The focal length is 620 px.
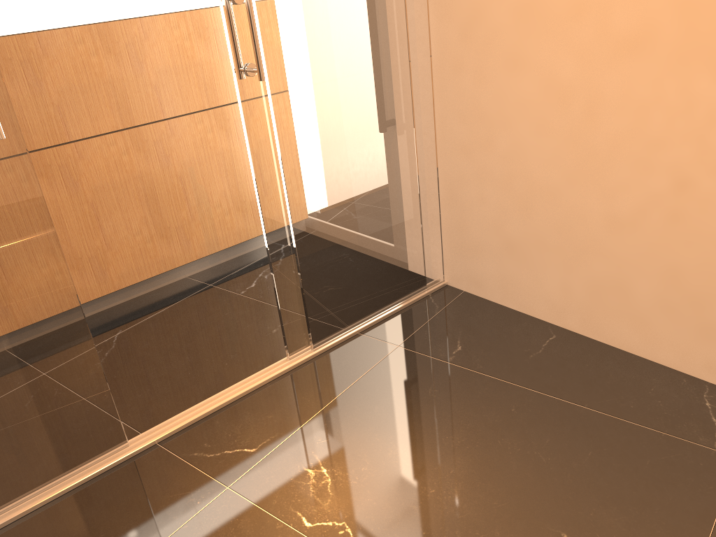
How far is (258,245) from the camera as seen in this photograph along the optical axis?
4001 mm

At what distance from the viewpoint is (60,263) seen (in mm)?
2001

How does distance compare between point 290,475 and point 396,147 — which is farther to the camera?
point 396,147

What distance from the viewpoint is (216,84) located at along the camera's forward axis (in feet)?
11.4

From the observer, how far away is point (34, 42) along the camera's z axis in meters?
2.85

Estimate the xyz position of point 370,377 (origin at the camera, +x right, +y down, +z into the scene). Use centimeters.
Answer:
(5, 46, 259)

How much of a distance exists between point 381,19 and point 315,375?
151cm

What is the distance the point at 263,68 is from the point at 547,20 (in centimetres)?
106

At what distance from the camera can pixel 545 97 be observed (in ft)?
7.95

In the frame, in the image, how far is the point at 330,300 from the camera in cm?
277

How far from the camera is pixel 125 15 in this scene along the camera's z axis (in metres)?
3.07

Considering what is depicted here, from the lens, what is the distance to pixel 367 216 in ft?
9.12

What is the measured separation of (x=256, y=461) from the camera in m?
2.21

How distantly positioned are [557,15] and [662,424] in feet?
4.95

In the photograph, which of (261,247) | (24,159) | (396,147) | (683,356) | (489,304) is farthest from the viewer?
(261,247)

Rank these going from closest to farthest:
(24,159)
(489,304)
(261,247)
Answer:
1. (24,159)
2. (489,304)
3. (261,247)

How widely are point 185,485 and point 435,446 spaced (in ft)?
2.88

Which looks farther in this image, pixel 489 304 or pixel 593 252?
pixel 489 304

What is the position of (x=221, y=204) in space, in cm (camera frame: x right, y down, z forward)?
(-81, -38, 369)

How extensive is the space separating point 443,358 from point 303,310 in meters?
0.64

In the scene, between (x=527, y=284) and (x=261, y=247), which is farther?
(x=261, y=247)

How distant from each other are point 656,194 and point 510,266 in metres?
0.80

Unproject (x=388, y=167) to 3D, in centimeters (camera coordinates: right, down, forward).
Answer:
(14, -45, 279)
